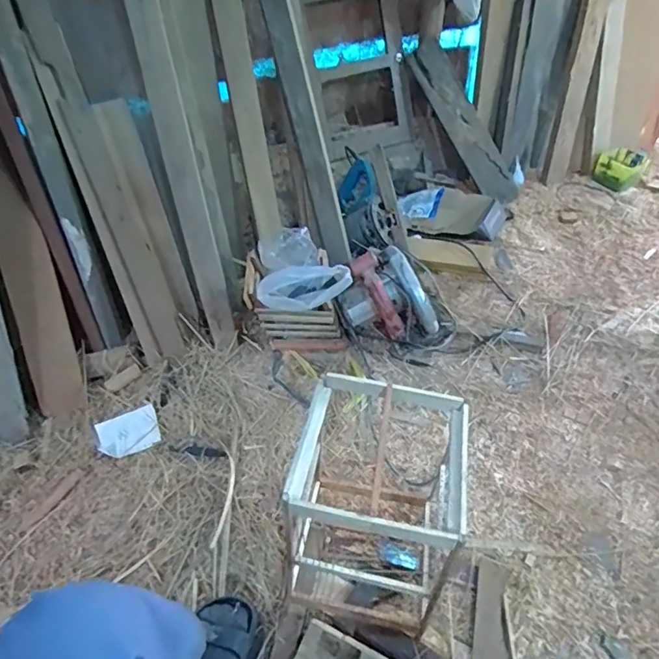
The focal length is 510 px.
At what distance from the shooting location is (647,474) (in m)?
1.036

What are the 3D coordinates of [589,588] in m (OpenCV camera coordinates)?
(0.445, 0.444, 0.879)

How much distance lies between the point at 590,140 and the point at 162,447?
165.9 centimetres

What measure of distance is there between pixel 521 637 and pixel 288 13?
1.325 metres

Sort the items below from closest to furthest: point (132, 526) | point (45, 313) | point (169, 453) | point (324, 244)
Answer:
point (132, 526) < point (169, 453) < point (45, 313) < point (324, 244)

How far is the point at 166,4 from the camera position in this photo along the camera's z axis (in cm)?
101.7

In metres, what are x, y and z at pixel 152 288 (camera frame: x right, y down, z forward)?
(-0.433, -0.099, 1.256)

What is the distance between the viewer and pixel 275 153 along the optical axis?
1.647 meters

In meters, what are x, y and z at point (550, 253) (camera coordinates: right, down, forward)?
(0.669, -0.229, 1.551)

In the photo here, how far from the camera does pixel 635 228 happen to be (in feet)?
5.352

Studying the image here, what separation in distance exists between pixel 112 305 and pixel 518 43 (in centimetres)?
141.7

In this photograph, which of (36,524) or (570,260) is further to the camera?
(570,260)

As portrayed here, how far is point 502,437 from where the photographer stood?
111.4 centimetres

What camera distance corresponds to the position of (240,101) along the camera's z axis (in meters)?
1.243

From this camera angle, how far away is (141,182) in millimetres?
1173

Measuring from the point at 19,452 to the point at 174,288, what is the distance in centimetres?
49.1

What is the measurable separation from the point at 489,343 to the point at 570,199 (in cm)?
77.2

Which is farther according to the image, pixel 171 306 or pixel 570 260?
pixel 570 260

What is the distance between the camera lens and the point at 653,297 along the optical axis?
142.4 centimetres

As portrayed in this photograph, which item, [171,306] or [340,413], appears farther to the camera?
[171,306]

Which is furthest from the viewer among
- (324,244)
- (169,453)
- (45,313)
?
(324,244)

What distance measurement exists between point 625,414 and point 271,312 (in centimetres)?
82.3

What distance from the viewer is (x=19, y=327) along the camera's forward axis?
1207mm
